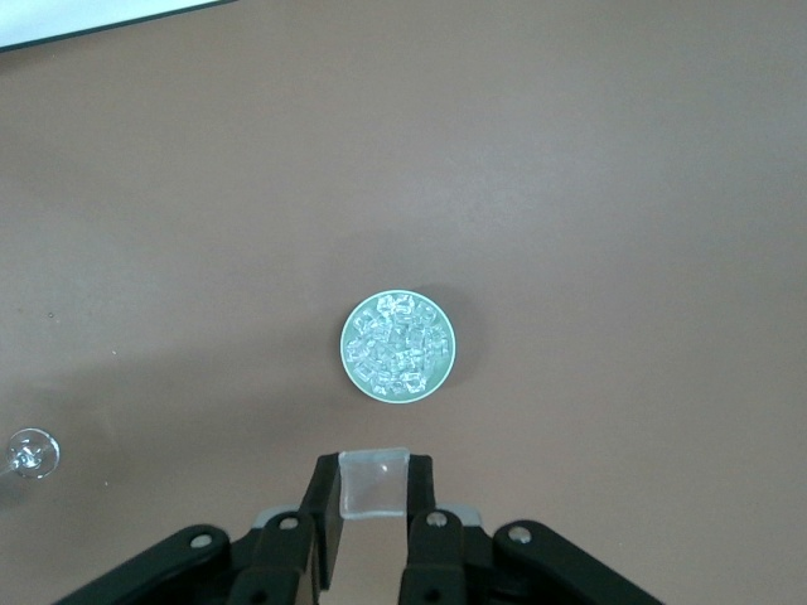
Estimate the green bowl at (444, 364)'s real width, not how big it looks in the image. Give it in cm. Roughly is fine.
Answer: 13 cm
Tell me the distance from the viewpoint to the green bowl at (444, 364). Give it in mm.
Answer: 577 mm
